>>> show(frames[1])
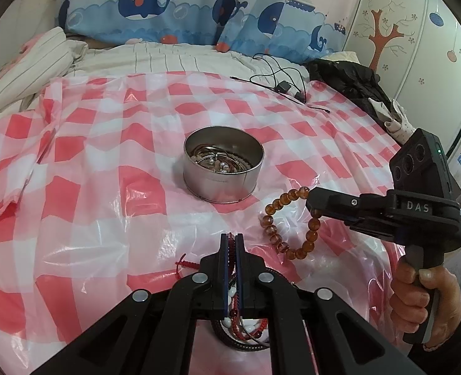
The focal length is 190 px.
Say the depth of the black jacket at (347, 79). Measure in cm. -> I'd estimate 62.1 centimeters.
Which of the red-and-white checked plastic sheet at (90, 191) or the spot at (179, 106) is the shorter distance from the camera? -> The red-and-white checked plastic sheet at (90, 191), I think.
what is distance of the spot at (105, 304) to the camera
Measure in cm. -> It's roughly 10.3 centimeters from the lens.
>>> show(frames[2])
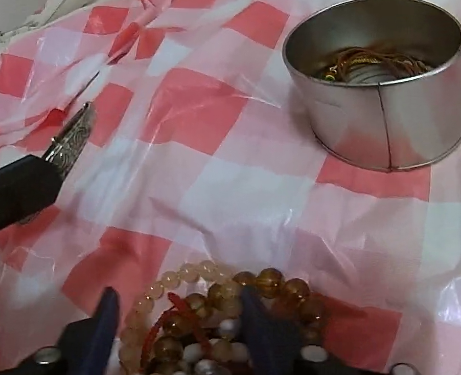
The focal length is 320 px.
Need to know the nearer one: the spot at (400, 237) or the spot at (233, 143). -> Going with the spot at (400, 237).
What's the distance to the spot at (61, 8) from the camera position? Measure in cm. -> Close to 47.2 centimeters.
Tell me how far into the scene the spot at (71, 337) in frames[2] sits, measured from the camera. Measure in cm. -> The camera is 7.7 centimeters from the spot at (71, 337) in frames[2].
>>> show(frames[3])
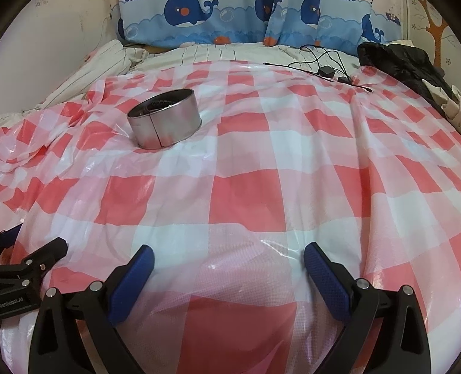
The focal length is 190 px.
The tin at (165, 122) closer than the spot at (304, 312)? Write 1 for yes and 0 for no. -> 0
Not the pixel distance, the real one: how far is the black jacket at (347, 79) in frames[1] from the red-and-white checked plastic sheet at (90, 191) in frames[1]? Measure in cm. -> Around 92.6 centimeters.
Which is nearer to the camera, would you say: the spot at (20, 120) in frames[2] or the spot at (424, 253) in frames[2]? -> The spot at (424, 253) in frames[2].
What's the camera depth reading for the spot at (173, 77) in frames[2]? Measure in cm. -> Around 19.0 centimeters.
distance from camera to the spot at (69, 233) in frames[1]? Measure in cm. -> Roughly 11.9 centimeters from the viewpoint.
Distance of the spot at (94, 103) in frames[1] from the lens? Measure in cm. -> It's 29.2 centimeters away.
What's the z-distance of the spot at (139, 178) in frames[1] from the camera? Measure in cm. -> The depth is 18.2 centimeters.
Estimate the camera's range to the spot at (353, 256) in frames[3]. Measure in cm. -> Maybe 9.3 centimeters.
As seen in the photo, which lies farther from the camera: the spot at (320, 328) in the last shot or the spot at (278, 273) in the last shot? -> The spot at (278, 273) in the last shot is farther.
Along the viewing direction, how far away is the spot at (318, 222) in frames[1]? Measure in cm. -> About 15.6 centimeters from the camera.
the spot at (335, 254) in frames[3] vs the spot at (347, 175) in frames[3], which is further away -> The spot at (347, 175) in frames[3] is more distant.
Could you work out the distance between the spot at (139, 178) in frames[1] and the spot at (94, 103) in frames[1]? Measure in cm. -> It comes to 27.0 centimeters.
